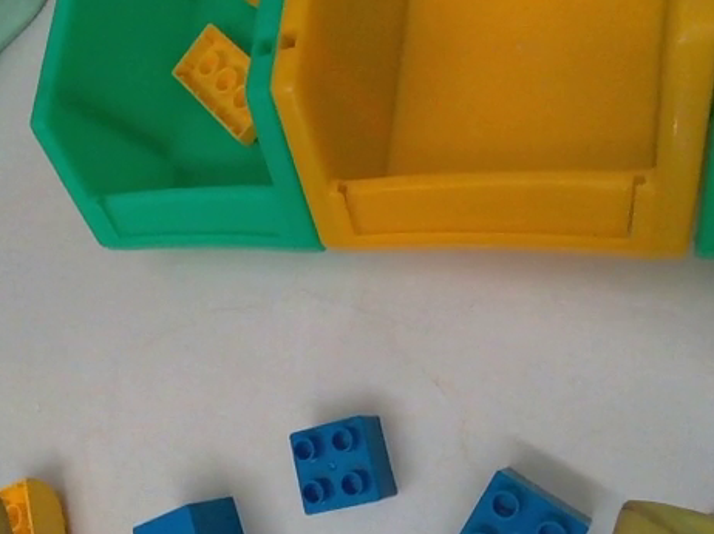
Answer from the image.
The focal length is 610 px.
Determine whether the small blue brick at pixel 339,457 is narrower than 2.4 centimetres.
no
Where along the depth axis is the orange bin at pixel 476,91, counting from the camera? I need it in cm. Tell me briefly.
The orange bin at pixel 476,91 lies at roughly 24.2 centimetres from the camera.
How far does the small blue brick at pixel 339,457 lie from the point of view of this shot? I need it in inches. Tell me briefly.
The camera sees the small blue brick at pixel 339,457 at a depth of 9.0 inches.
